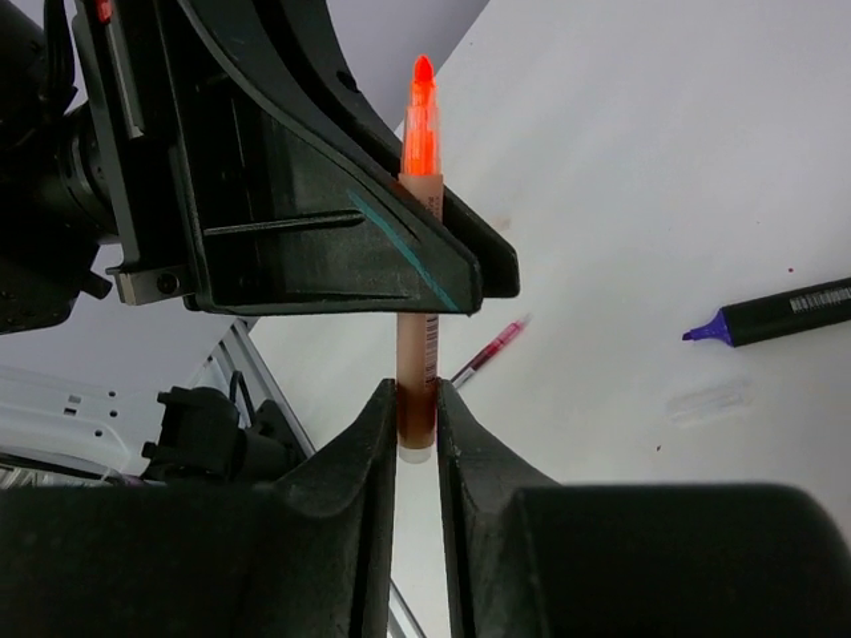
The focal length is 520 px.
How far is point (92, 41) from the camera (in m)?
0.132
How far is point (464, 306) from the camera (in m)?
0.114
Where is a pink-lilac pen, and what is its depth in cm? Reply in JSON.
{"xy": [512, 331], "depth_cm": 43.7}
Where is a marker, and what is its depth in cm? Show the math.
Position in the image: (805, 309)
Edges: (764, 298), (773, 338)
Size in pixels = sqrt((773 - 764)**2 + (338 - 298)**2) = 41 px
True size ~ 2.4 cm
Depth = focal length * true size / size in pixels = 520 * 2.4 / 41 = 30.4 cm
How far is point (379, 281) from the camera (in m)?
0.126
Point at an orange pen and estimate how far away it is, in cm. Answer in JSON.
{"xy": [420, 176], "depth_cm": 11.9}
